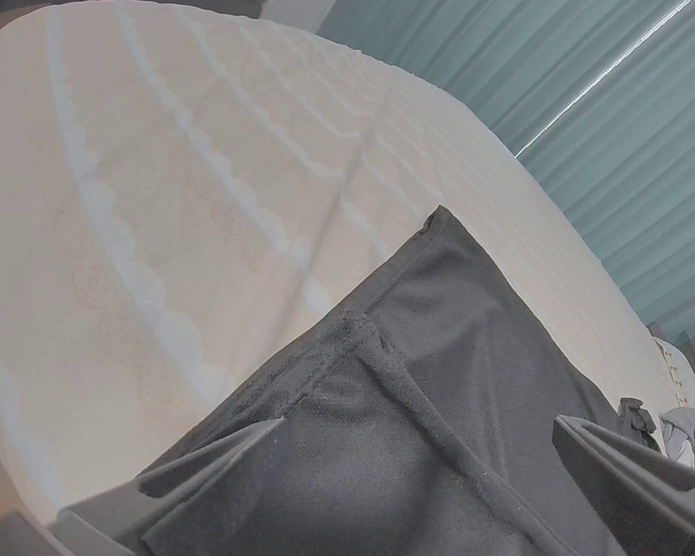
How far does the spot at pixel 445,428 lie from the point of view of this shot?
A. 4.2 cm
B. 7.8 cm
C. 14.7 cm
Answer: C
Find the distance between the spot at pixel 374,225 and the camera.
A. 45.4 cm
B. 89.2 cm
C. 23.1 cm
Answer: C
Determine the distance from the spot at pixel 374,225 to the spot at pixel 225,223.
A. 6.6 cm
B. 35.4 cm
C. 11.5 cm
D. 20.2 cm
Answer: C
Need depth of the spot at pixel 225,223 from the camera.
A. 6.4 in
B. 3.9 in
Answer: A
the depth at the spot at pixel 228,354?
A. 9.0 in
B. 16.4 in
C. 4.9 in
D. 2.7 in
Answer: C
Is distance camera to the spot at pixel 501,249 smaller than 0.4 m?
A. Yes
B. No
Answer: A
